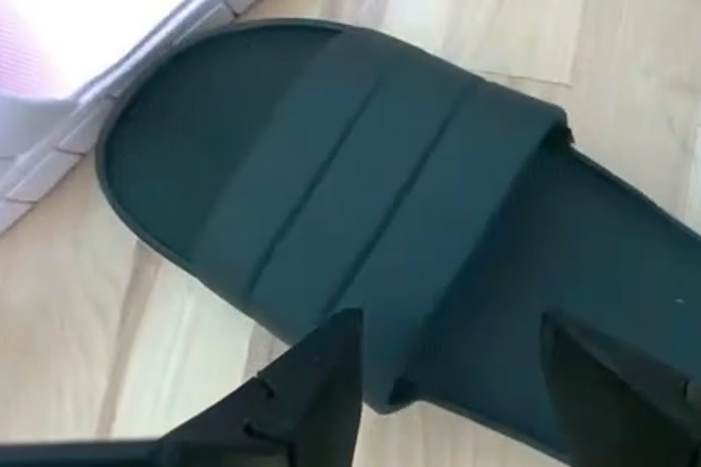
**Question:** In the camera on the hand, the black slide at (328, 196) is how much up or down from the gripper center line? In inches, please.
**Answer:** up by 0.7

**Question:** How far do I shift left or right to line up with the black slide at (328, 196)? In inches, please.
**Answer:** left by 1.3

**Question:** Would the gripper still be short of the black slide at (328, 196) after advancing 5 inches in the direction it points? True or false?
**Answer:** False

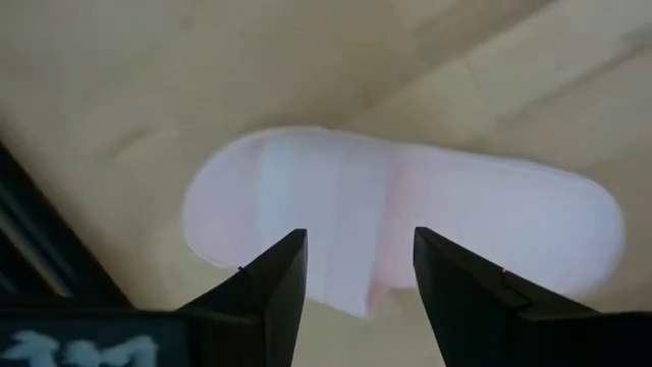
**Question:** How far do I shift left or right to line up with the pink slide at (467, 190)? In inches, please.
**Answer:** right by 3.0

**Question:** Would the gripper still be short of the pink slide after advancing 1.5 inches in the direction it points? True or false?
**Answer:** True

